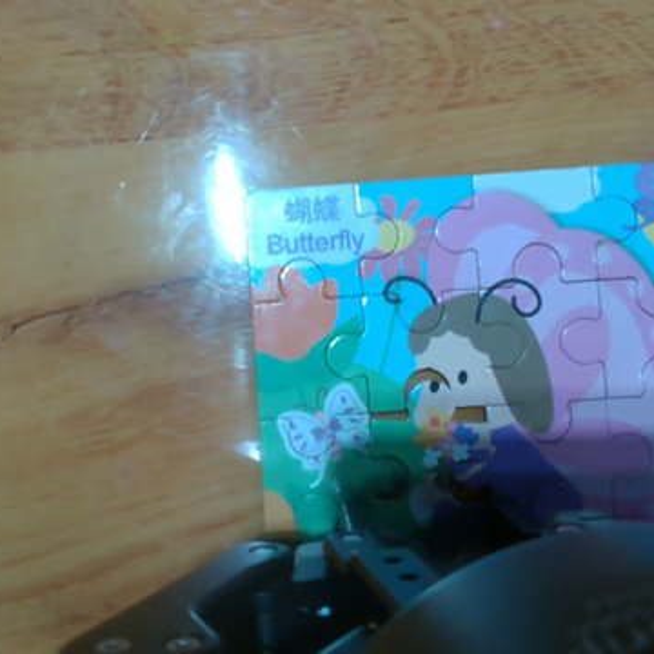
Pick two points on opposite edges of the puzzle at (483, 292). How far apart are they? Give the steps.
Actual size ≈ 8.5 cm
Endpoints: (477, 176), (496, 508)
Size in pixels = sqrt((496 - 477)^2 + (508 - 176)^2) = 333 px
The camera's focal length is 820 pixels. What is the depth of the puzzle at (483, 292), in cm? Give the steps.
Depth = focal length * actual size / size in pixels = 820 * 8.5 / 333 = 20.9 cm
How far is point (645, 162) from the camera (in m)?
0.21
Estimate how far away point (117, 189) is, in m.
0.22
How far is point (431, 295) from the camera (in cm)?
21.0
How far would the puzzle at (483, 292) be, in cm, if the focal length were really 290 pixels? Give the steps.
Depth = focal length * actual size / size in pixels = 290 * 8.5 / 333 = 7.4 cm
